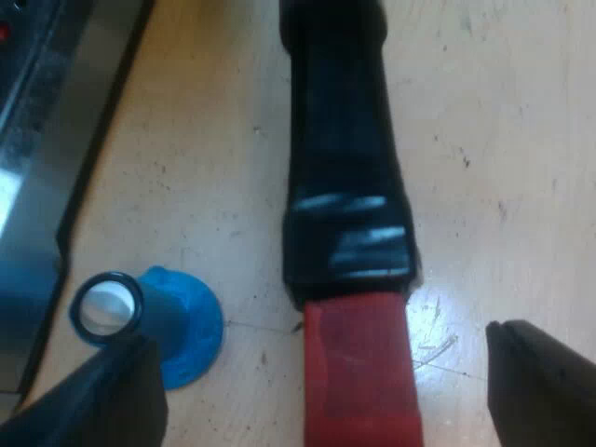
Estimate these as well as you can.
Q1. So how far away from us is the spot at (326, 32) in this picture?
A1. 121 mm

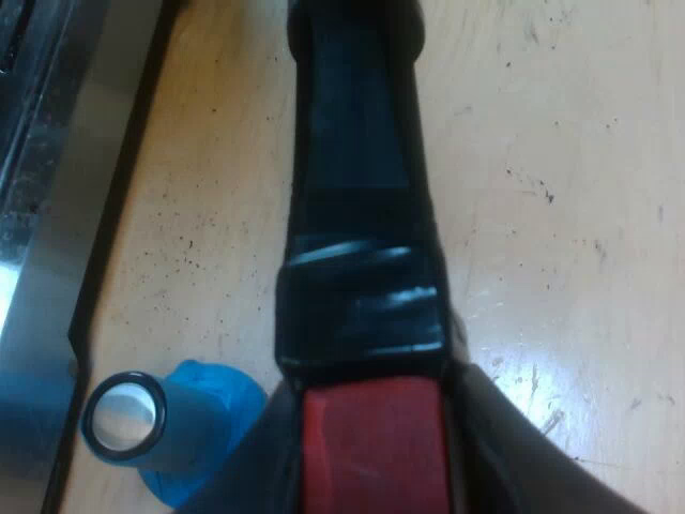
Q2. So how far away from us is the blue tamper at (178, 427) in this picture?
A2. 180 mm

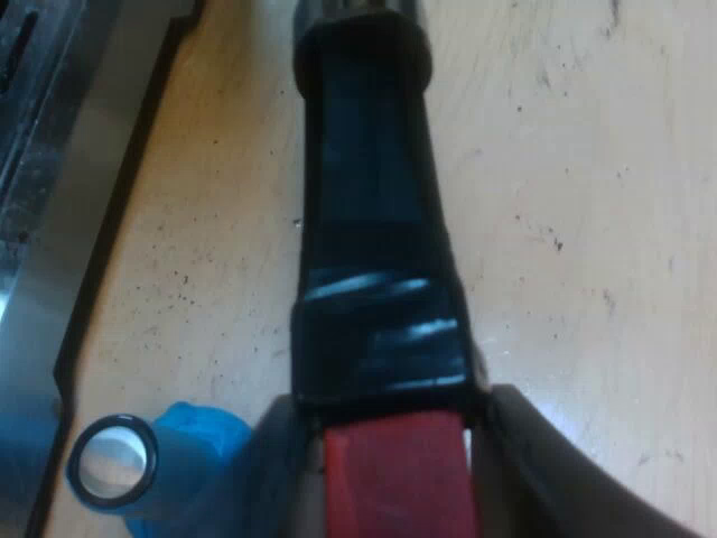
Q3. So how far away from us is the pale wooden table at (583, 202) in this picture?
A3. 257 mm

